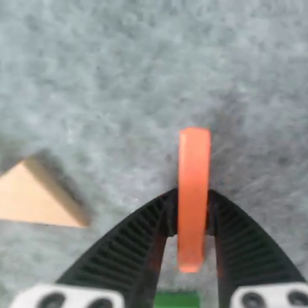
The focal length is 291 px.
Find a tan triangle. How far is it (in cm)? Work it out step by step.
Pixel: (31, 195)
Edge pixels: (38, 222), (43, 168)
Size in the image = sqrt((43 - 38)^2 + (222 - 168)^2) = 54 px
True size: about 2.1 cm
Distance = focal length * true size / size in the image = 291 * 2.1 / 54 = 11.3 cm
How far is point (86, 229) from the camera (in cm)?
12.4
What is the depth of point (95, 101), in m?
0.10
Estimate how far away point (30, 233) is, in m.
0.12
